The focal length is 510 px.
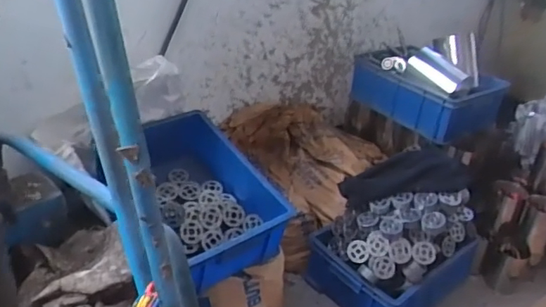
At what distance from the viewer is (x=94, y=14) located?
0.50 meters

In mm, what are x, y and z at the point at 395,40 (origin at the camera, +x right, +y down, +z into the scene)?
(434, -402, 1831)

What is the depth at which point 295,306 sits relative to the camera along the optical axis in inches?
49.68

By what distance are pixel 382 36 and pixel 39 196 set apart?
1.31 metres

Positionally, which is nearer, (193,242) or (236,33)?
(193,242)

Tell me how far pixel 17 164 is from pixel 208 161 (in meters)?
0.43

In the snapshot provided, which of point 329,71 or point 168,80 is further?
point 329,71

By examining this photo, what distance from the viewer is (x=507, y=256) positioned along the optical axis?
4.874 ft

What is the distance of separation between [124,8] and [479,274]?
119.2 centimetres

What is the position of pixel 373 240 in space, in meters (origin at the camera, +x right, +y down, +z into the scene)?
(0.242, 0.209, 1.241)

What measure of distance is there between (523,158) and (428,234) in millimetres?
551

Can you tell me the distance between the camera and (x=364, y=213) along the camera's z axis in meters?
1.26

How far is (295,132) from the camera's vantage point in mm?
1680

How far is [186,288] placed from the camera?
0.70m

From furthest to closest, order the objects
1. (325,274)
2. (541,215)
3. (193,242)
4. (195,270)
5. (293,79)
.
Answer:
(293,79), (541,215), (325,274), (193,242), (195,270)

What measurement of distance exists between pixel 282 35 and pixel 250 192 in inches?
23.10

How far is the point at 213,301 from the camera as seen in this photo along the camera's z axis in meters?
1.11

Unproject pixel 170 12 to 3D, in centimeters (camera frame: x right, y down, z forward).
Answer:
(-24.5, -33.8, 123.3)

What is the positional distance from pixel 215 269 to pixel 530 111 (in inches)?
45.18

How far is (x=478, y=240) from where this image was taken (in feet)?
4.79

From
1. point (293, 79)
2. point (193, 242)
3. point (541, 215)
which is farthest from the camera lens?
point (293, 79)

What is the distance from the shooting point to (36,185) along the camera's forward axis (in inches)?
38.51

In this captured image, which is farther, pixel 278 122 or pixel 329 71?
pixel 329 71
